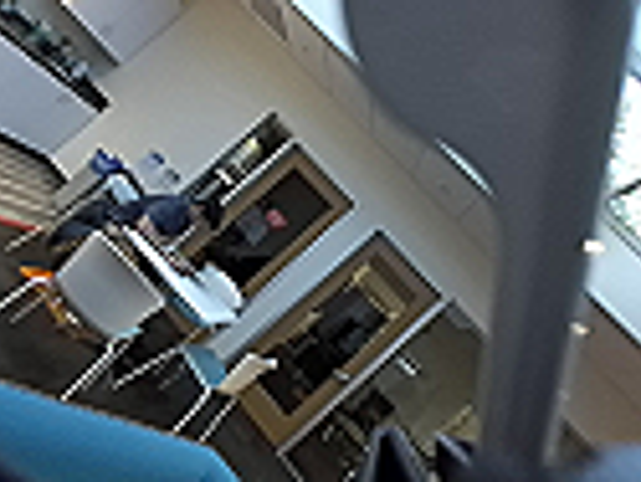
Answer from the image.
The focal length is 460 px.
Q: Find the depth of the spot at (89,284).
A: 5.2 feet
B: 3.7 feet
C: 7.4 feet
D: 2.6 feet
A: C
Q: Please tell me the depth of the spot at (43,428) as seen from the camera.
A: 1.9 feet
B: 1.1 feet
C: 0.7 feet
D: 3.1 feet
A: D
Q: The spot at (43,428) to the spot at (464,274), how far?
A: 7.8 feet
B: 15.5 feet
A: B
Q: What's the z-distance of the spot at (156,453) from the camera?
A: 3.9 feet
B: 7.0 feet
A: A
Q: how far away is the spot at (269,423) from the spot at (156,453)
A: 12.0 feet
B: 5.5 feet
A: A
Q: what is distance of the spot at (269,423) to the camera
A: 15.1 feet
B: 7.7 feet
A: A
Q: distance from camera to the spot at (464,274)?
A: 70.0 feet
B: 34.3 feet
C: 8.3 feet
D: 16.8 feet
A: D
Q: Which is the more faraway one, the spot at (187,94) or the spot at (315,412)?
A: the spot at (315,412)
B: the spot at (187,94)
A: B
